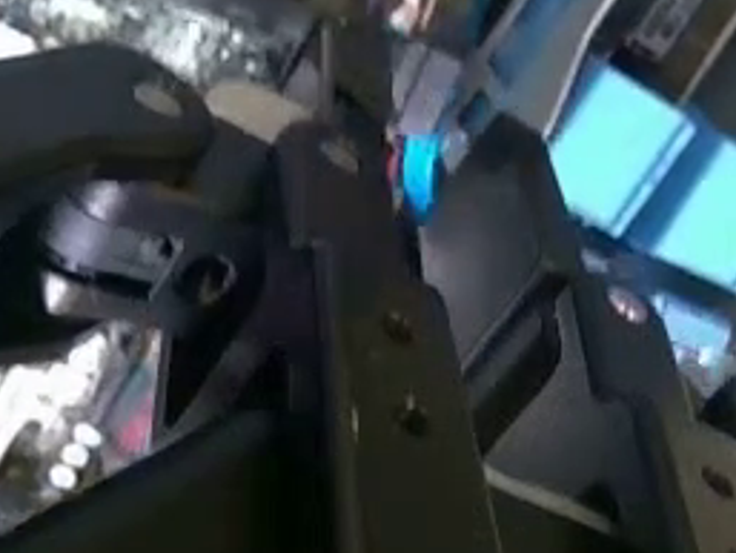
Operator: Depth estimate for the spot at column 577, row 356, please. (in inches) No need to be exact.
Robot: Close to 4 in.
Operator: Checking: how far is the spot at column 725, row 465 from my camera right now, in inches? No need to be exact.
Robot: I'd estimate 4 in.
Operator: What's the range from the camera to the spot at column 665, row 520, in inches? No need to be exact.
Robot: Close to 3 in.
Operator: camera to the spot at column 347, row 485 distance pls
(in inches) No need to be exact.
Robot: 3 in from the camera.
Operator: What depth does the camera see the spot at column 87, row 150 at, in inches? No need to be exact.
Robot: Maybe 4 in.
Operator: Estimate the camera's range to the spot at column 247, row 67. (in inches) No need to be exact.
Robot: 13 in.
